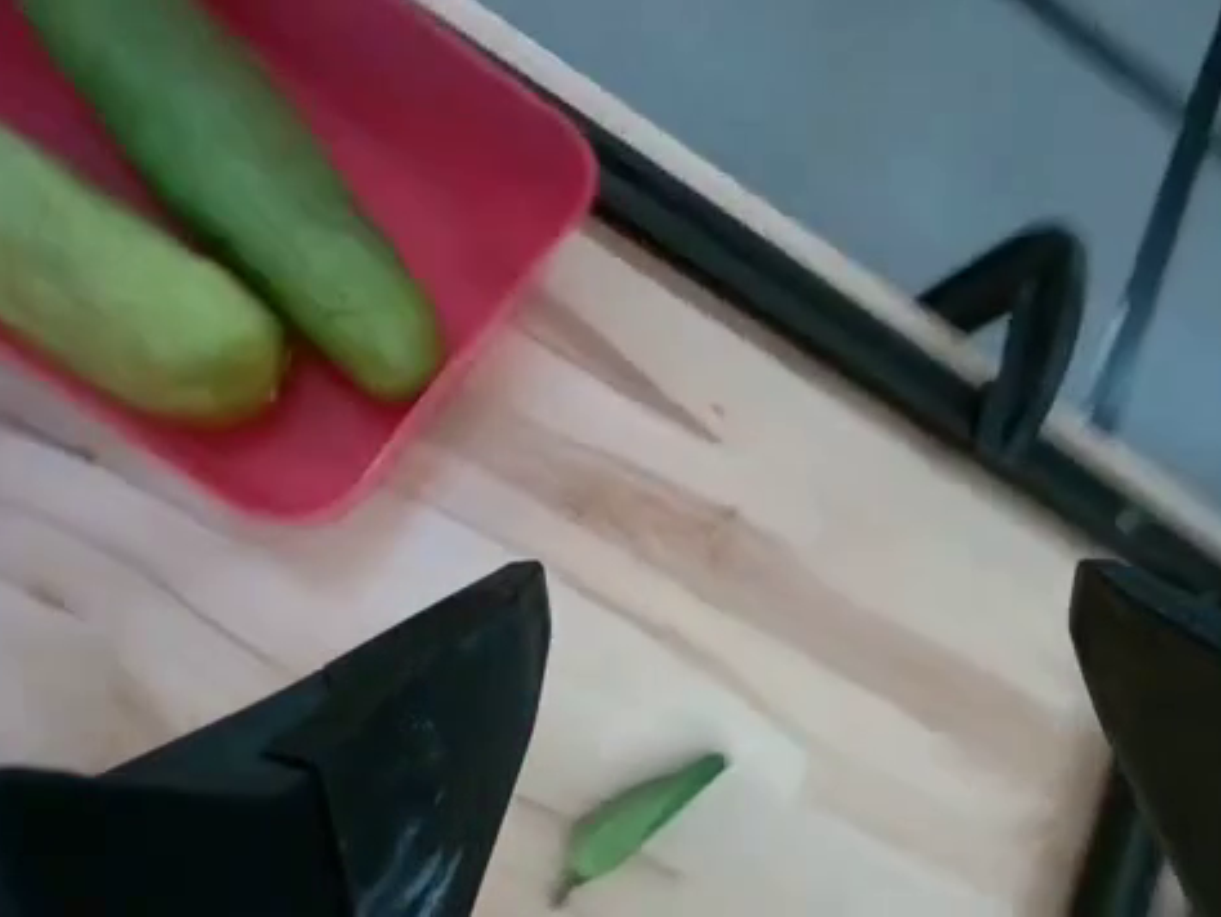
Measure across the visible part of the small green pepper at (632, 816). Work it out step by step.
Actual size: about 5.7 cm
Opposite edges: (562, 867), (721, 754)
Apparent size = sqrt((721 - 562)^2 + (867 - 754)^2) = 195 px
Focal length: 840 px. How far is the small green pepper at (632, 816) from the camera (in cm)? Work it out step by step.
Depth = focal length * actual size / apparent size = 840 * 5.7 / 195 = 24.6 cm
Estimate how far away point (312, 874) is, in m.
0.058
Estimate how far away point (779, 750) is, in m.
0.275
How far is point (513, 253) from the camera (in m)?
0.266
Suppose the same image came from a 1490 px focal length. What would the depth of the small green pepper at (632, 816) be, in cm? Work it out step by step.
Depth = focal length * actual size / apparent size = 1490 * 5.7 / 195 = 43.6 cm
